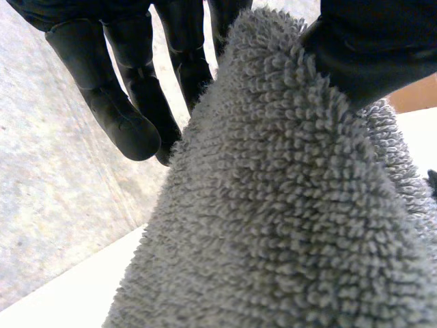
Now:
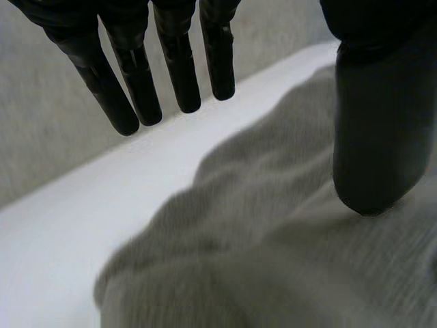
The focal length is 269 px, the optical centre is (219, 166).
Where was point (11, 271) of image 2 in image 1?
out of view
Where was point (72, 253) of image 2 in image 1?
out of view
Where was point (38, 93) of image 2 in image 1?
[17, 203]
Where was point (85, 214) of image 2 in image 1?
out of view
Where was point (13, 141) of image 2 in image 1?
out of view
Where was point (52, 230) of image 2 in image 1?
out of view
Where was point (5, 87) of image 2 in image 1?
out of view
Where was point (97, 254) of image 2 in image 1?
out of view
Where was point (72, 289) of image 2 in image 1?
out of view
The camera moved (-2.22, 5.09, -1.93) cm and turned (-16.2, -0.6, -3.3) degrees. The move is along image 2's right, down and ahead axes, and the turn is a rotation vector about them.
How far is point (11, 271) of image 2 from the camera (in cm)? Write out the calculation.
In image 1: out of view, so can't triangulate
Estimated depth: about 31.9 cm
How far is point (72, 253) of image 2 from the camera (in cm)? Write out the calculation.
In image 1: out of view, so can't triangulate
Estimated depth: about 30.5 cm
